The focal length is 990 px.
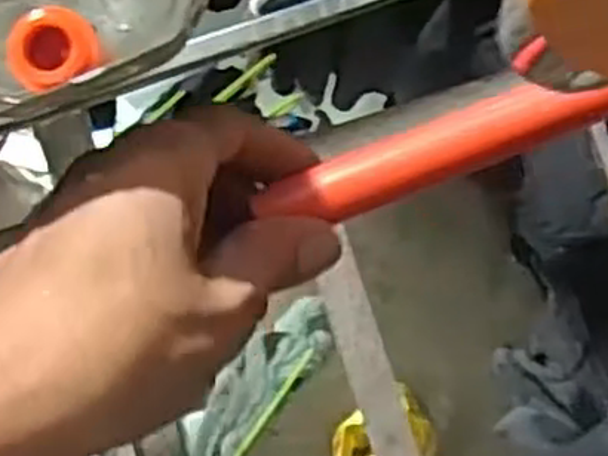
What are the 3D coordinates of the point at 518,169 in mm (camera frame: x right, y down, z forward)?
(199, -57, 972)

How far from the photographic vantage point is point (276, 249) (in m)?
0.294

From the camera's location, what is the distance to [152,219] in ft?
0.852

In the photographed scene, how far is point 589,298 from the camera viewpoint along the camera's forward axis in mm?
960

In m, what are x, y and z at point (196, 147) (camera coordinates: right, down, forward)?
(-0.031, -0.024, 0.288)

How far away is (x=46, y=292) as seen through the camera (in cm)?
24.2

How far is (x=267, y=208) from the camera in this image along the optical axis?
32.4 centimetres

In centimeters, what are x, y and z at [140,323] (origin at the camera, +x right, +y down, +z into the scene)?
(-4.1, 2.4, 24.6)

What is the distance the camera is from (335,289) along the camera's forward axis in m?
0.603

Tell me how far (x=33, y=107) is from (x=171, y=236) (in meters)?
0.049

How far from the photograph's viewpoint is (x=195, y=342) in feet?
0.857

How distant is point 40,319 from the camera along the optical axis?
9.39 inches

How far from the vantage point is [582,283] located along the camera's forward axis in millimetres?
961

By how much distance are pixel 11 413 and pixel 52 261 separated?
4.0cm
